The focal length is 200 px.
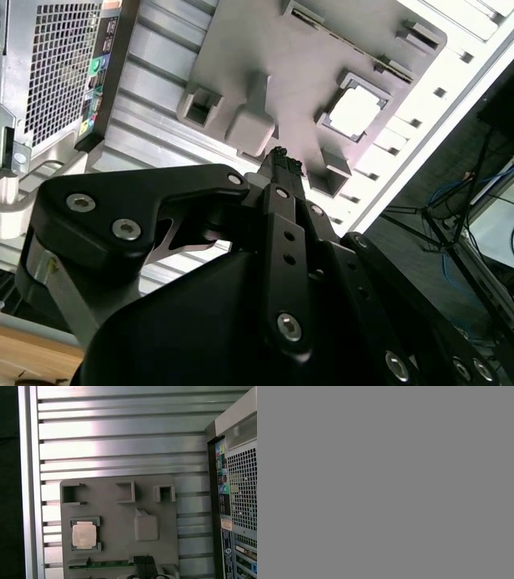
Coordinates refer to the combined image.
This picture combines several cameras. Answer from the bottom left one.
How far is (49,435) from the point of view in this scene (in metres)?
0.387

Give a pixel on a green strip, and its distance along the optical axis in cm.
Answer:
(108, 563), 35.7 cm

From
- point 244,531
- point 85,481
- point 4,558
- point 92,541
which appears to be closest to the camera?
point 244,531

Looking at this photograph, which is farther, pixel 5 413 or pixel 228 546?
pixel 5 413

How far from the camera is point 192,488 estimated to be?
38.2cm

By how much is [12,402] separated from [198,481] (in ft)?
4.397

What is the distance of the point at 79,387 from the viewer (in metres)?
0.393

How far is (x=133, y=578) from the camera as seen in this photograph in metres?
0.114

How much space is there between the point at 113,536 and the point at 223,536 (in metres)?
0.205

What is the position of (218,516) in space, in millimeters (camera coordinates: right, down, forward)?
(168, 62, 361)

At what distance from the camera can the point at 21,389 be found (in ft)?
1.284

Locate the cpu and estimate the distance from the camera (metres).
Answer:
[84, 534], 0.355 metres

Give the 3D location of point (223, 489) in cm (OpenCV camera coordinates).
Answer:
(16.8, 1.3, 34.4)

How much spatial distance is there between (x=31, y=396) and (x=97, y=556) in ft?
1.102

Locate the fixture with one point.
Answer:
(118, 514)

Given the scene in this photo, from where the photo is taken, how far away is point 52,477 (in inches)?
15.11

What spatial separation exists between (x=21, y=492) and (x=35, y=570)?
15.2 cm

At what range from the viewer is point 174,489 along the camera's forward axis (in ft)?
1.102

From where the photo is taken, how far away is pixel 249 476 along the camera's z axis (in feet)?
0.883

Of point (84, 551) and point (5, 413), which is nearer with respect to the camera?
point (84, 551)
